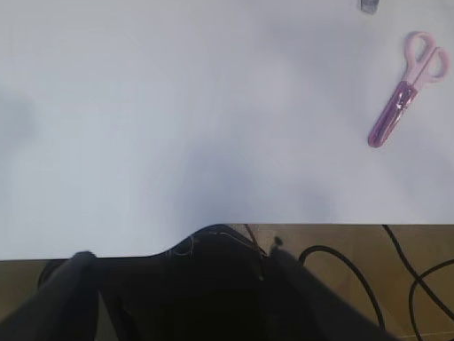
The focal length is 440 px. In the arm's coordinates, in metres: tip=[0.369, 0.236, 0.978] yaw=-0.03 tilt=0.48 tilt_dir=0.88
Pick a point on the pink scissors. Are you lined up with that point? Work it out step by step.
Pink scissors: pixel (406, 92)
Going straight down, the gripper lands at: (90, 208)
Offset right in the picture ≈ 0.288 m
Offset up in the picture ≈ 0.104 m
Picture right, in the arm's axes = (cos(yaw), sin(yaw)) = (cos(-0.03), sin(-0.03)) = (1.000, -0.030)
Picture up, in the arm's axes = (-sin(yaw), cos(yaw)) = (0.030, 1.000)
Move = offset right × picture right + offset up × picture up = 0.288 × (1.000, -0.030) + 0.104 × (0.030, 1.000) = (0.291, 0.095) m
Goal = tip + move = (0.369, 0.236) + (0.291, 0.095) = (0.660, 0.331) m
Distance to move = √(0.291² + 0.095²) = 0.306 m
Lined up (within 0.02 m)? 0.306 ≥ 0.02, so no
